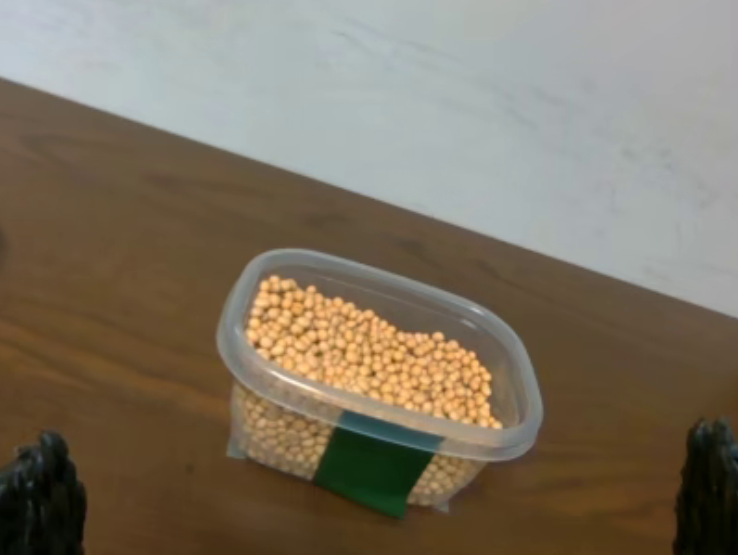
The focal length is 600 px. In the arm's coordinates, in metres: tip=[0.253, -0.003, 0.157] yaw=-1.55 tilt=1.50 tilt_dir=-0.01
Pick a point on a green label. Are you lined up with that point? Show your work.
Green label: pixel (379, 468)
Spot straight below the gripper: below the picture
Gap right in the picture ≈ 0.045 m
Gap up in the picture ≈ 0.135 m
Picture right, in the arm's axes = (cos(yaw), sin(yaw)) = (cos(-1.55), sin(-1.55)) = (0.021, -1.000)
Picture up, in the arm's axes = (-sin(yaw), cos(yaw)) = (1.000, 0.021)
Move = gap right × picture right + gap up × picture up = 0.045 × (0.021, -1.000) + 0.135 × (1.000, 0.021) = (0.136, -0.042) m
Goal = tip + move = (0.253, -0.003) + (0.136, -0.042) = (0.389, -0.045) m
Distance to move = √(0.136² + (-0.042)²) = 0.142 m
Lined up (within 0.02 m)? 0.142 ≥ 0.02, so no
